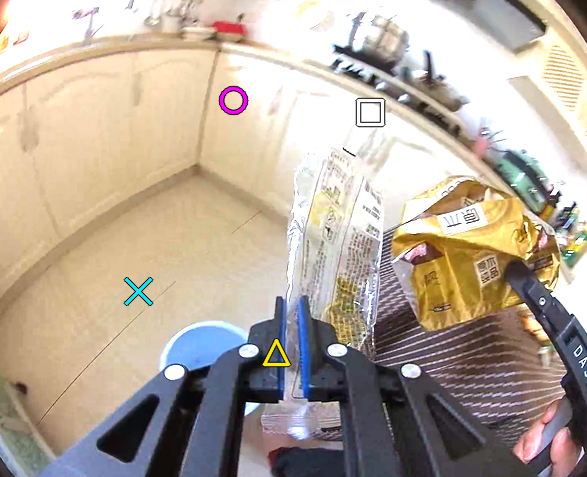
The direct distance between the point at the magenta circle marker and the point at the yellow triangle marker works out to 112.8 cm.
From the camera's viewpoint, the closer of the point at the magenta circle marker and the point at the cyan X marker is the point at the cyan X marker.
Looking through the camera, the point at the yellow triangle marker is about 7.6 cm away.
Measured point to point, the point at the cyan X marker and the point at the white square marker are 106.4 cm apart.
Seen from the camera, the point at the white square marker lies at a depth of 73.3 cm.
